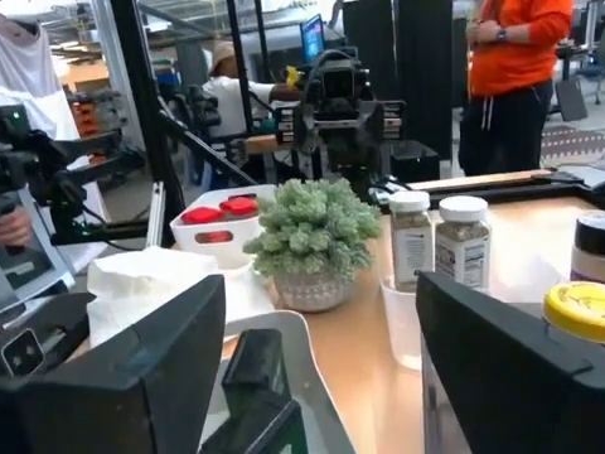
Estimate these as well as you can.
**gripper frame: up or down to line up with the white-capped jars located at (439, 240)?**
down

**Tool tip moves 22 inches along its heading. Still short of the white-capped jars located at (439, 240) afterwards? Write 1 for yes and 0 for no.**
0

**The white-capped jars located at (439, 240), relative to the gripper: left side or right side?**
right

